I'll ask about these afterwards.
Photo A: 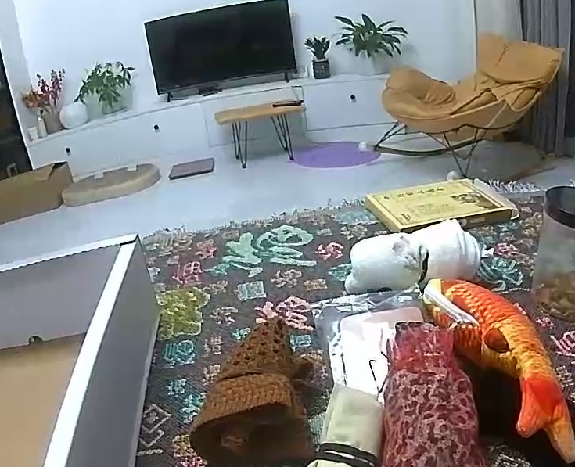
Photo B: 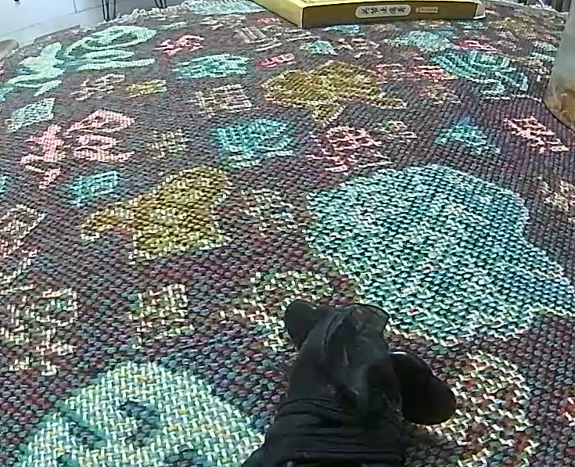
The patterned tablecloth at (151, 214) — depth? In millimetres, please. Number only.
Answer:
181
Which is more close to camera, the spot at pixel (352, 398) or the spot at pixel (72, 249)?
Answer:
spot at pixel (352, 398)
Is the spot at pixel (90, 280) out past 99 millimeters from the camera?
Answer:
yes
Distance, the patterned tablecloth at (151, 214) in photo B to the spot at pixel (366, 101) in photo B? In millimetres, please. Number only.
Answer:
133
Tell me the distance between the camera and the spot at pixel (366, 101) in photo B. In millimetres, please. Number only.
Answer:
251
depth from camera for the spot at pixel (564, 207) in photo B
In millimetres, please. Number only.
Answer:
186
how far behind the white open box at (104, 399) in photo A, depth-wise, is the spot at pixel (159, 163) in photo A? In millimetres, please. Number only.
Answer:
2649
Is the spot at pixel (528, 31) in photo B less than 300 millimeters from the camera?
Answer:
no
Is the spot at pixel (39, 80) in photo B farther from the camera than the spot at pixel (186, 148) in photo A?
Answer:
no
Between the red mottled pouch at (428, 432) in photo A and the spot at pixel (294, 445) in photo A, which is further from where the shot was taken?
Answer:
spot at pixel (294, 445) in photo A
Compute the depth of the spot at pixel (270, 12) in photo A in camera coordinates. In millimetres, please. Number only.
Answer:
2783
